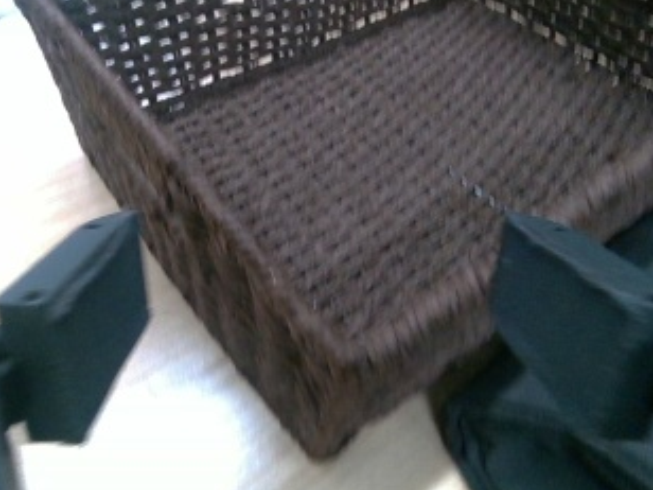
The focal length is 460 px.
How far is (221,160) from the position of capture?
1.005ft

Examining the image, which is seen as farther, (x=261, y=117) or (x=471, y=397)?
(x=261, y=117)

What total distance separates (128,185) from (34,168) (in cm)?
12.5

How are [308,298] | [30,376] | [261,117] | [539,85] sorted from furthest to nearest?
[539,85] > [261,117] > [308,298] > [30,376]

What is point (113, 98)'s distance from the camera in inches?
6.17

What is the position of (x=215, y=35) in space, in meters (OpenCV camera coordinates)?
(-0.076, -0.144, 0.309)

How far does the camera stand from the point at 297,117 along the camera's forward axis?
1.104 ft

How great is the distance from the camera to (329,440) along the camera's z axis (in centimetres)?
17.1

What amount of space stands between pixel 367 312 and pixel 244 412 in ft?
0.274

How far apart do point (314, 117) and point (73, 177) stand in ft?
0.562

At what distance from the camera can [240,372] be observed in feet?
0.735

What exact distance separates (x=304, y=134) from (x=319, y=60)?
0.088 m

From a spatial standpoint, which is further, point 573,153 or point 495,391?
point 573,153

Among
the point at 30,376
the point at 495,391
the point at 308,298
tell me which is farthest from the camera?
the point at 308,298

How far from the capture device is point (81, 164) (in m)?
0.294

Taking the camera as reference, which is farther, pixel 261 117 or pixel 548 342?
pixel 261 117

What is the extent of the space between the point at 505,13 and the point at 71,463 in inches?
18.85

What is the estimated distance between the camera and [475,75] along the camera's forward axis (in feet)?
1.254

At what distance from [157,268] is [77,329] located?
0.630 ft

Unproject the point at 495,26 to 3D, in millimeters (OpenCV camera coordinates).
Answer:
(151, -197, 425)

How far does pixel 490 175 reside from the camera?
0.321 m

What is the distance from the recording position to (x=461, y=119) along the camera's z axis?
1.148 ft

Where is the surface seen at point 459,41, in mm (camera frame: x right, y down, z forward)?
(114, -176, 407)
